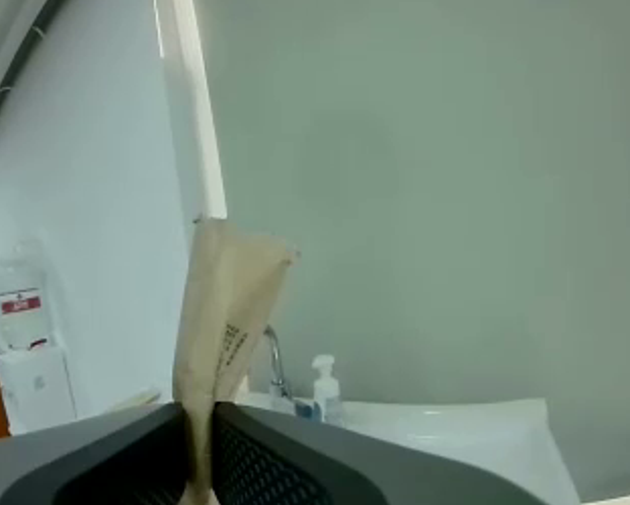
Quick one: depth of the slim tan paper packet @ (223, 339)?
~4.3 inches.
Report the depth value at the spot at pixel (114, 151).
~34.1 inches.
For this image, determine the depth of the spot at pixel (11, 209).
~51.9 inches.
Range to the spot at pixel (466, 270)?
~28.0 inches.
Report the depth value at the spot at pixel (483, 335).
~27.7 inches.
What's the z-distance of the spot at pixel (341, 309) from the camera?
~31.8 inches.
From where this photo was taken, how far away is the spot at pixel (187, 57)?
~34.9 inches.
